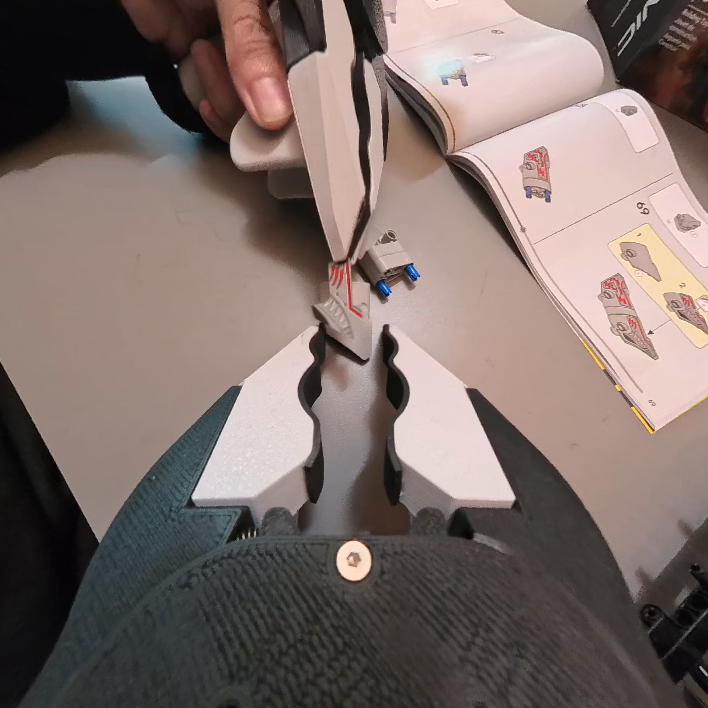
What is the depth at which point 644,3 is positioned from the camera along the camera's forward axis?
0.200m

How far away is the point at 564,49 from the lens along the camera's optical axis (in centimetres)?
19.8

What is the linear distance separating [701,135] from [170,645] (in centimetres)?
37.2

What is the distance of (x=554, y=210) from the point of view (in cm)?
17.6

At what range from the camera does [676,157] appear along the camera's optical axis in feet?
0.660

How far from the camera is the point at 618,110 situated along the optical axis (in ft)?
0.613

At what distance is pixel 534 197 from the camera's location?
0.174m

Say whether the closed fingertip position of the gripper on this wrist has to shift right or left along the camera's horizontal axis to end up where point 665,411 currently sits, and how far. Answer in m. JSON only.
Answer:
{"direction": "right", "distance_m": 0.159}

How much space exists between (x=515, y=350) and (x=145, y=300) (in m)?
0.198

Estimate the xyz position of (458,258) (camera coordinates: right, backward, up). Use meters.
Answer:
(0.061, -0.173, 0.056)

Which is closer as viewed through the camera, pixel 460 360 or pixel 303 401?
pixel 303 401

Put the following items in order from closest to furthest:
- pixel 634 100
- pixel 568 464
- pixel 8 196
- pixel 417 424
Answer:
pixel 417 424, pixel 568 464, pixel 8 196, pixel 634 100

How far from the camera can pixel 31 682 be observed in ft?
0.387

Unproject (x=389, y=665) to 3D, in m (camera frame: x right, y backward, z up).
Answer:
(0.005, -0.039, -0.041)

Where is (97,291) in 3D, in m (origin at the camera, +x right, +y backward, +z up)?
(-0.135, -0.156, 0.033)

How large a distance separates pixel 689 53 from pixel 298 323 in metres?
0.303

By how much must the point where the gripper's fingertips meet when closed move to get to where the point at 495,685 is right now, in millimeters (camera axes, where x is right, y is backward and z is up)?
(18, 115, -57)

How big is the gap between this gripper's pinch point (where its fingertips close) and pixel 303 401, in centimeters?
7.2

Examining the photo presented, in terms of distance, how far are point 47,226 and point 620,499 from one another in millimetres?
327

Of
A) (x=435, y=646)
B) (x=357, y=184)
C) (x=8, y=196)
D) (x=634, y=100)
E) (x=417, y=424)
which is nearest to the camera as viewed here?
(x=435, y=646)

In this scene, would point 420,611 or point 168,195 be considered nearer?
point 420,611

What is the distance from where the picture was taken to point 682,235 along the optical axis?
18.3 centimetres

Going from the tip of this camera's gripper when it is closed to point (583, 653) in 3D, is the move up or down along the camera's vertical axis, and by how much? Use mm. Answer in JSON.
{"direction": "down", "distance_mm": 55}

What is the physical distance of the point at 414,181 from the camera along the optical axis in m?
0.186

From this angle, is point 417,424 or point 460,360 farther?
point 460,360

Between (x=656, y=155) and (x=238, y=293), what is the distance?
0.888 ft

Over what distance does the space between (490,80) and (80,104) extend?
263mm
